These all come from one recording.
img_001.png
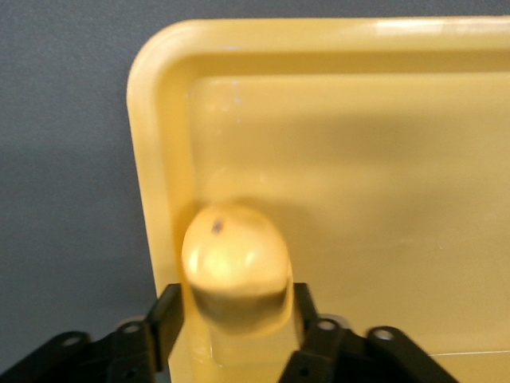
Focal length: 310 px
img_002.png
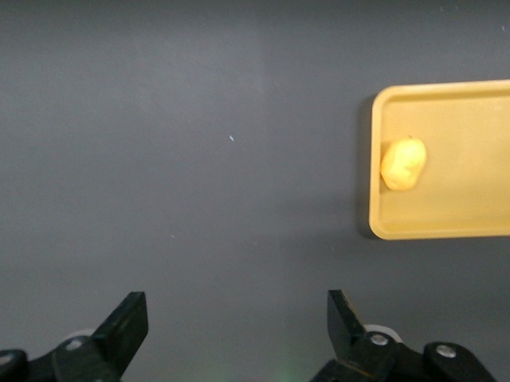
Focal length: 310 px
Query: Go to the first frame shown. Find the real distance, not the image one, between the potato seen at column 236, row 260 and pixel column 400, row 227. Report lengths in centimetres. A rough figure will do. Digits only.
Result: 12
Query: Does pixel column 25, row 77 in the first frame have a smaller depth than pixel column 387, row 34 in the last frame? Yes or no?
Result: Yes.
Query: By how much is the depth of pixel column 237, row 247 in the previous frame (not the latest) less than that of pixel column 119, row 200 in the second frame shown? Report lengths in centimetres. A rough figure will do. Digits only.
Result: 44
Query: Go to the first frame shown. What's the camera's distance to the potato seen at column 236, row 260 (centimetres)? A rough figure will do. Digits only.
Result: 14
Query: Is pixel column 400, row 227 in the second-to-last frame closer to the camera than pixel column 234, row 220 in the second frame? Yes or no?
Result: Yes.
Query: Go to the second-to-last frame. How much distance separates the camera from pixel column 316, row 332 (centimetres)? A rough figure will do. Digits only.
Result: 11
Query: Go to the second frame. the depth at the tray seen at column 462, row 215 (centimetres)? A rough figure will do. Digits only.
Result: 56
